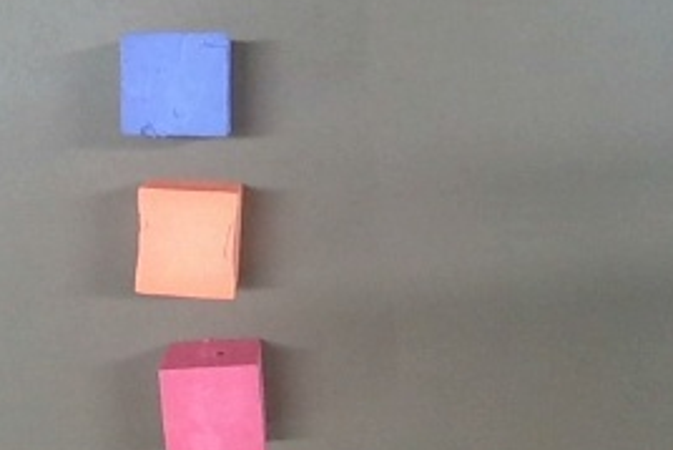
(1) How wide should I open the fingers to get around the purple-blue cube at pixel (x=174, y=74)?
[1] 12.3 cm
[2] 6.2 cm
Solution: 2
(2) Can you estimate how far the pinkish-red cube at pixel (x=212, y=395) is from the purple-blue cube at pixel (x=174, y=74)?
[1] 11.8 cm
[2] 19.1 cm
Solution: 2
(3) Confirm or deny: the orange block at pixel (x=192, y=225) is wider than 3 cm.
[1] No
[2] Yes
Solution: 2
